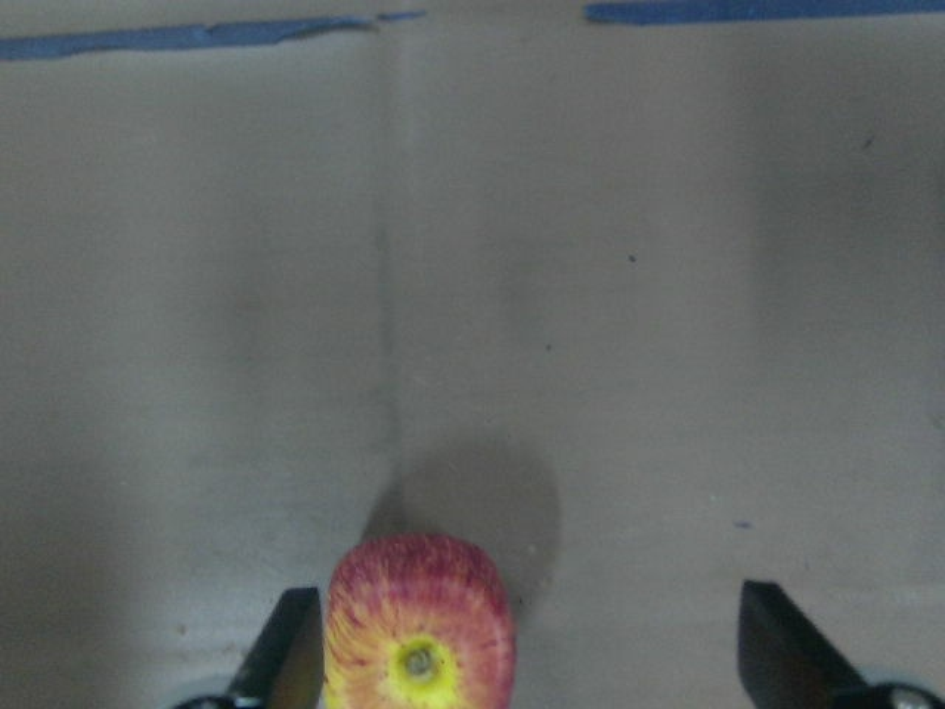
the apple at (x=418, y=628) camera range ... 209 mm.
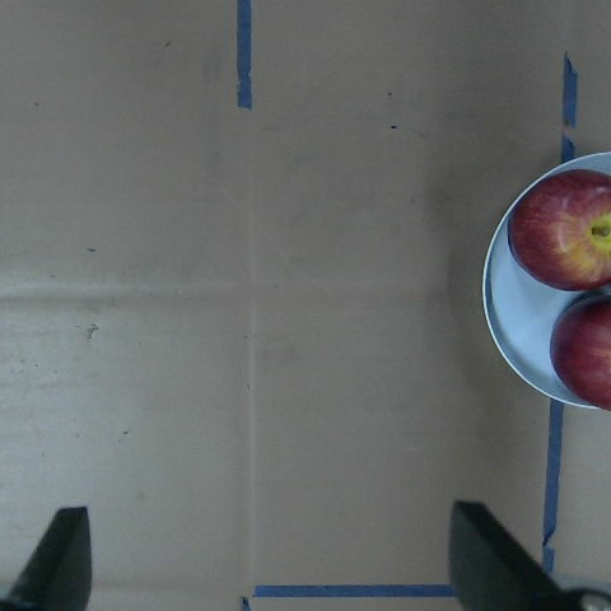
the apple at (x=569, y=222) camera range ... 359 mm.
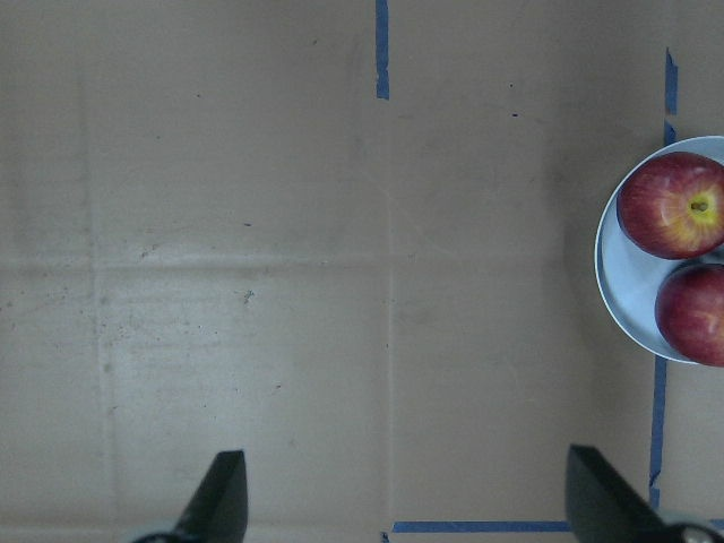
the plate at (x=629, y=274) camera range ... 426 mm.
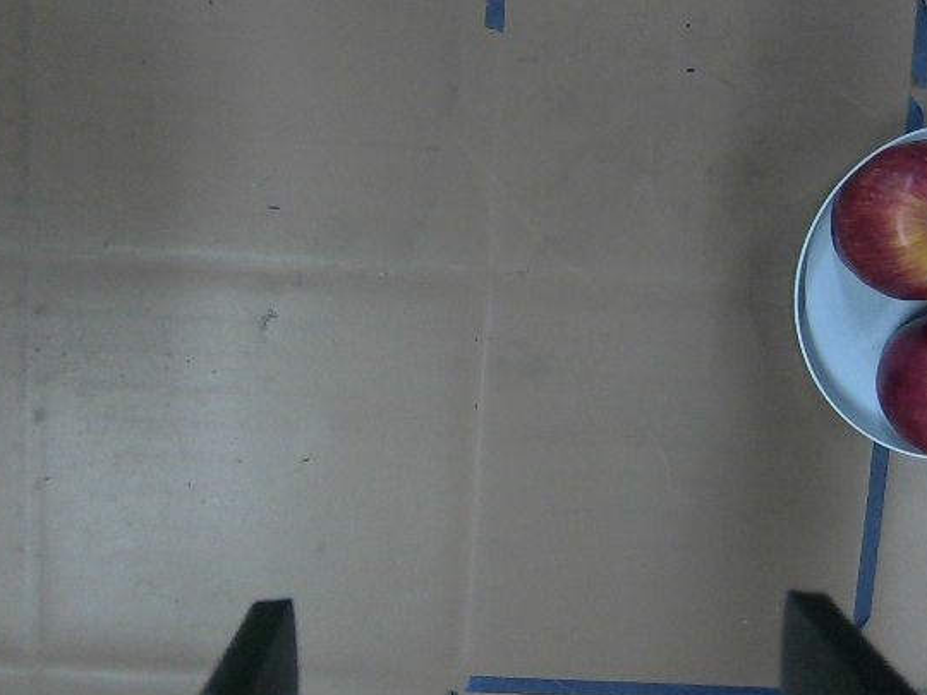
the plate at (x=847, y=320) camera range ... 435 mm.
